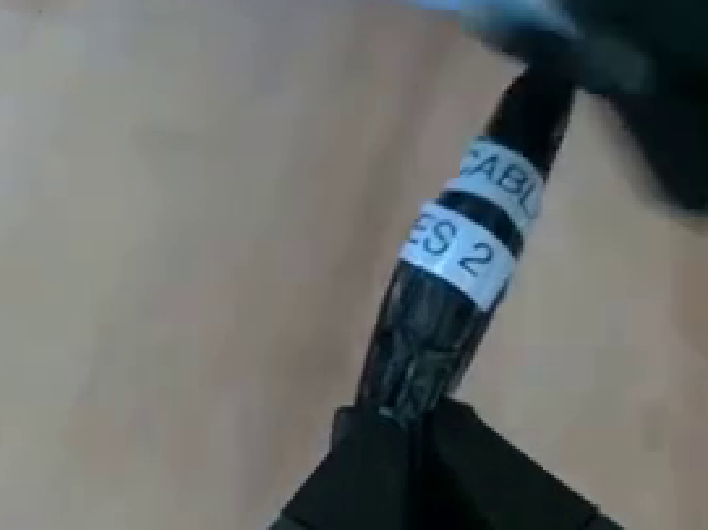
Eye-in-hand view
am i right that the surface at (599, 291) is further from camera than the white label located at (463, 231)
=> yes
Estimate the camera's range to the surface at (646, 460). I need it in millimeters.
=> around 237 millimeters
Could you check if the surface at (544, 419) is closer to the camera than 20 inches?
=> yes
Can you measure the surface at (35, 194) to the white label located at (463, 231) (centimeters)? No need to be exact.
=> around 17 centimeters
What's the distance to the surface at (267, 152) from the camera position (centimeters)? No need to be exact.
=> around 27 centimeters
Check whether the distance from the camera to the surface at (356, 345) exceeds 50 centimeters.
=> no
